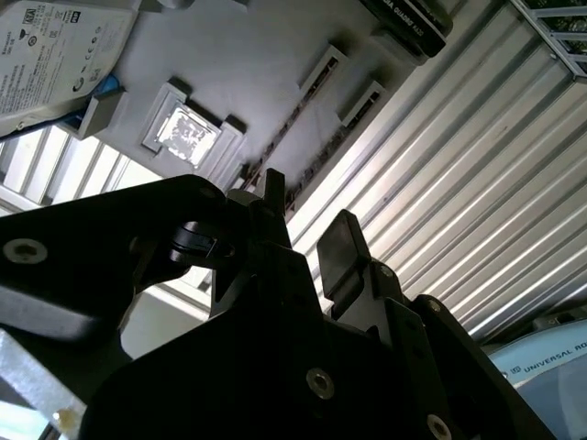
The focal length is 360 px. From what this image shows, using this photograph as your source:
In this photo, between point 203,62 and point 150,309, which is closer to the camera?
point 203,62

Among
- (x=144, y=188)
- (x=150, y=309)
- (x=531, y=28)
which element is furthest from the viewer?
(x=150, y=309)

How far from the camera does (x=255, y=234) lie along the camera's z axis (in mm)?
103

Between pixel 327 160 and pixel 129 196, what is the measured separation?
0.206 meters

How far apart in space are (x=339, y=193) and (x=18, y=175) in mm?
272

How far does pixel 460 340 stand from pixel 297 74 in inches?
8.28

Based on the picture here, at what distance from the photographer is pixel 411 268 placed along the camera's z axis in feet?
1.125

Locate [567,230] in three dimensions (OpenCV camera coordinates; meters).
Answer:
(0.245, 0.010, 0.321)

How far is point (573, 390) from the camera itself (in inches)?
14.80

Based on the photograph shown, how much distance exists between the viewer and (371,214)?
0.316m

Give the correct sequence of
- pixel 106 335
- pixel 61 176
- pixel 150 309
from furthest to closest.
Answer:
pixel 150 309, pixel 61 176, pixel 106 335

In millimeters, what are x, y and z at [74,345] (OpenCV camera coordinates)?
(-39, 23, 64)

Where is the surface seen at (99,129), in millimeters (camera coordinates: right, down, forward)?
(-140, -65, 260)

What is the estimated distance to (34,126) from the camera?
20.4 cm

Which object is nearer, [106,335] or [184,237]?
[106,335]

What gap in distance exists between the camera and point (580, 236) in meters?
0.324

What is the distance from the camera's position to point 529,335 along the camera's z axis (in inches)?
13.40

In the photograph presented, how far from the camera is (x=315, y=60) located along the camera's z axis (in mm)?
249

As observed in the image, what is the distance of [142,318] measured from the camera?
14.88 inches

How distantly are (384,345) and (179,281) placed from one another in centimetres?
30.3

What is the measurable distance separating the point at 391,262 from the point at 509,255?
109 millimetres

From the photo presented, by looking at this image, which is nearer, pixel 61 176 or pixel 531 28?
pixel 531 28

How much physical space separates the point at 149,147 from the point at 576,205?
1.172ft
